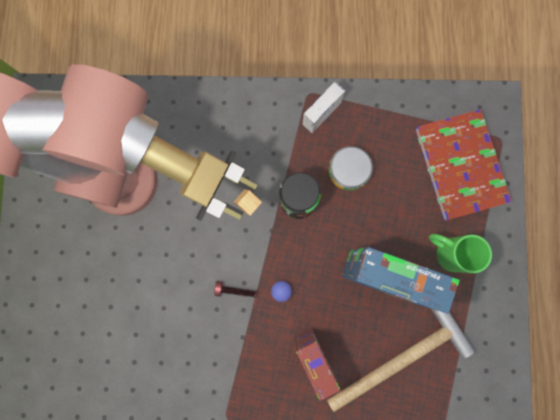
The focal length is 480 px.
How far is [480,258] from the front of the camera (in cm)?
90.7

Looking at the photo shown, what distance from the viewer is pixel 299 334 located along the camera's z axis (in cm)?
93.8

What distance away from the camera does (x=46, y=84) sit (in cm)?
101.8

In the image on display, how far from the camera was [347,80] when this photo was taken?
1.011 m

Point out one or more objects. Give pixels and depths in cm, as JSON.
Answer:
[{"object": "block", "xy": [248, 201], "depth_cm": 72.5}, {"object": "box", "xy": [401, 278], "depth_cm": 75.5}, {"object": "hammer", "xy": [406, 360], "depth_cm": 92.2}]

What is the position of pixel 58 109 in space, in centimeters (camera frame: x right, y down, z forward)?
(-27.9, -12.6, 60.6)

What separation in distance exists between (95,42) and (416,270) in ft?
4.631

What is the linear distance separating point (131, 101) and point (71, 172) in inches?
7.54

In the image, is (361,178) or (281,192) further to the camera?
(361,178)

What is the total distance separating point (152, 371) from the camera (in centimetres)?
95.1

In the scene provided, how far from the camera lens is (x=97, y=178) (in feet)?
2.611

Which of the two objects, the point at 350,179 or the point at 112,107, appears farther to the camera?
the point at 350,179

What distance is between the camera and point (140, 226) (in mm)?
983

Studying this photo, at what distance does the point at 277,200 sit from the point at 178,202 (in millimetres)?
203

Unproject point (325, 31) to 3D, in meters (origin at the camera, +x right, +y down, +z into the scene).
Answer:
(0.155, -0.611, 1.654)

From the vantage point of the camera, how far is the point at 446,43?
1.644m

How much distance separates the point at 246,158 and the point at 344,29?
0.885 m

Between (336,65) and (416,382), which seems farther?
(336,65)
